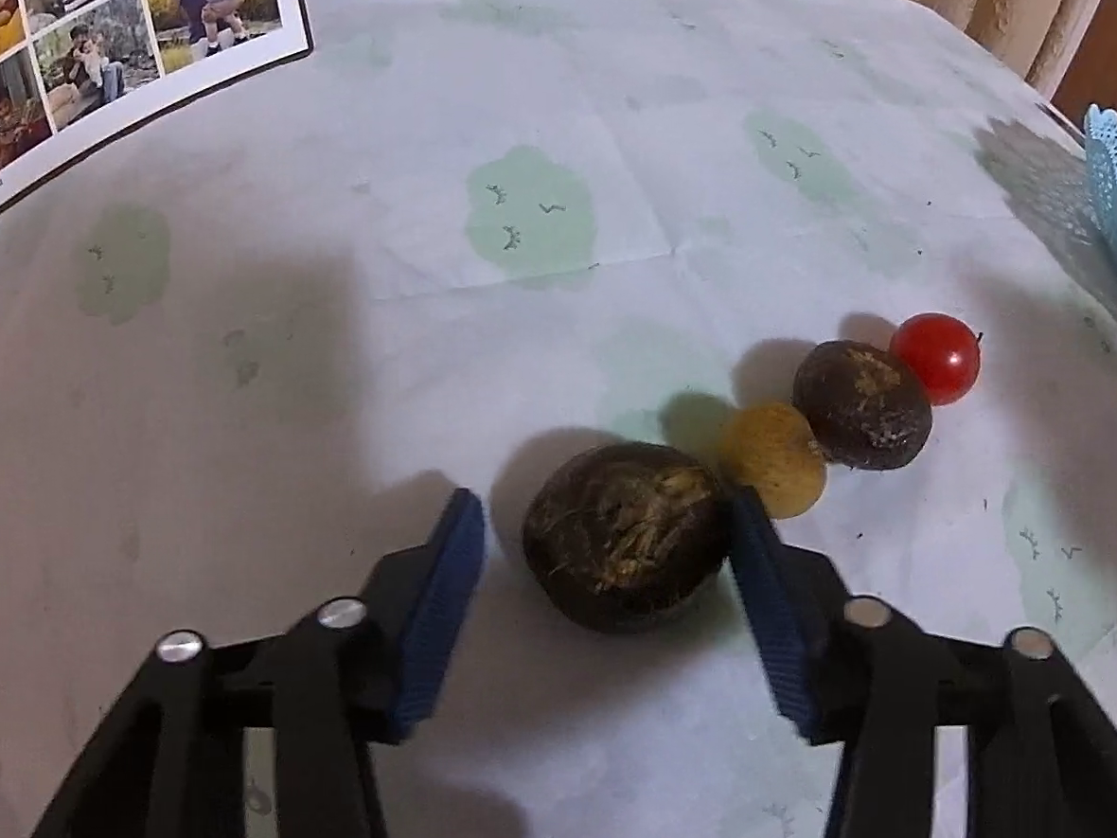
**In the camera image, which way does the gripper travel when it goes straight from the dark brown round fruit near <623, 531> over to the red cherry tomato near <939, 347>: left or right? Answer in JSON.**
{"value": "right"}

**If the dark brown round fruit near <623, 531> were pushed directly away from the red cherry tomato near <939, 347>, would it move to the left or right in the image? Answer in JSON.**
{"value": "left"}

